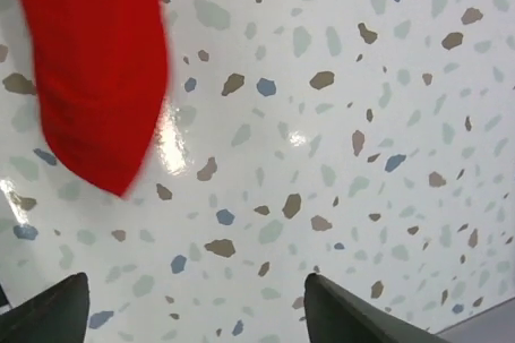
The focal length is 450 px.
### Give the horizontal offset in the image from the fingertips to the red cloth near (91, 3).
left by 6.4 centimeters

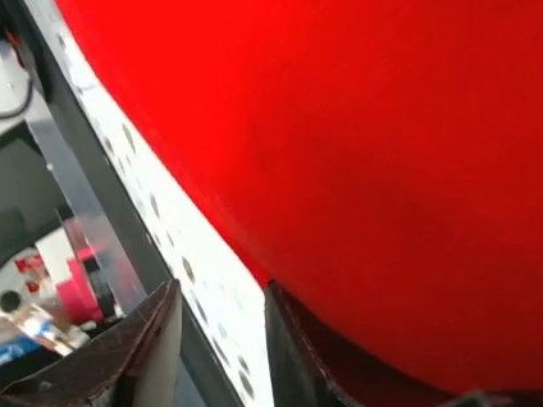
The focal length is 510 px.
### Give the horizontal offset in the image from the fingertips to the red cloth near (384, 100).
right by 2.6 centimeters

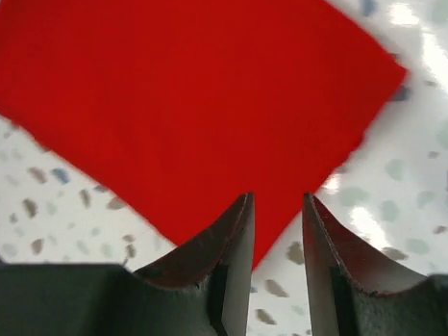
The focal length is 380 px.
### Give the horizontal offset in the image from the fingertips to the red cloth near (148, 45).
left by 9.2 centimeters

